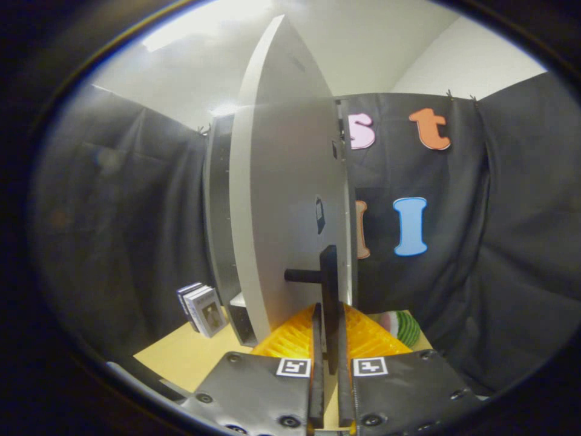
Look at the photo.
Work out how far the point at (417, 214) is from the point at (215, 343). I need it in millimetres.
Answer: approx. 390 mm
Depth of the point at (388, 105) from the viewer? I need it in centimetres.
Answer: approx. 25.8 cm
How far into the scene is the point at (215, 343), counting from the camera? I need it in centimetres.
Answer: approx. 22.9 cm
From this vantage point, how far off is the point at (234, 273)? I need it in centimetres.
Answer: approx. 19.4 cm
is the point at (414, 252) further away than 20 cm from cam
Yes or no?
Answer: yes
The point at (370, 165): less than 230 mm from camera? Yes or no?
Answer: no
